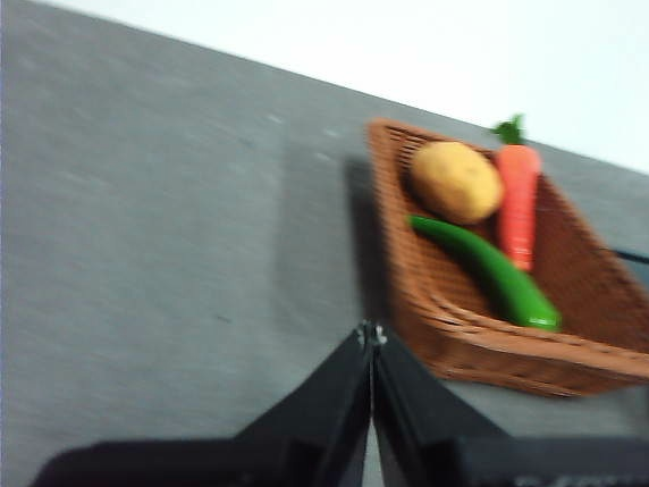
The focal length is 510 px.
The span of the round yellow-brown potato from edge to edge is 8.7 centimeters.
As the crow flies, the red-orange carrot at column 520, row 196 to the pepper at column 487, row 268 is 10.8 centimeters.
Of the pepper and the red-orange carrot, the camera is farther from the red-orange carrot.
